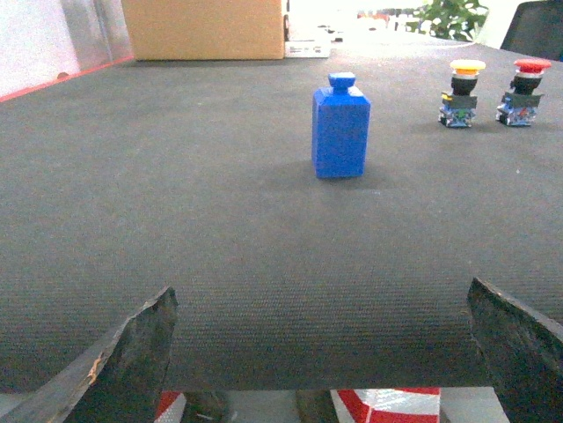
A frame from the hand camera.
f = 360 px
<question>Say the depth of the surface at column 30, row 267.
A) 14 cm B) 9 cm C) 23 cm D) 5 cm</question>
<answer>C</answer>
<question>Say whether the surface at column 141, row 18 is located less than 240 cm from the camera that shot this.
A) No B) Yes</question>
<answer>B</answer>
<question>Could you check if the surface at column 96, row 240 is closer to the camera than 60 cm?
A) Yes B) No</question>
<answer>A</answer>
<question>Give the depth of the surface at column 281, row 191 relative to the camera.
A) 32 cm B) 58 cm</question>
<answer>A</answer>
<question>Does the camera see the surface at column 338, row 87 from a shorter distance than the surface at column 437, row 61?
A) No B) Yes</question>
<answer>B</answer>
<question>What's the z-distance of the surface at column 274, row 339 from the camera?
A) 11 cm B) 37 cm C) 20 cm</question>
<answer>C</answer>
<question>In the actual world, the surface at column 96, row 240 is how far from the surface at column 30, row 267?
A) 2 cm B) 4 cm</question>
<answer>B</answer>
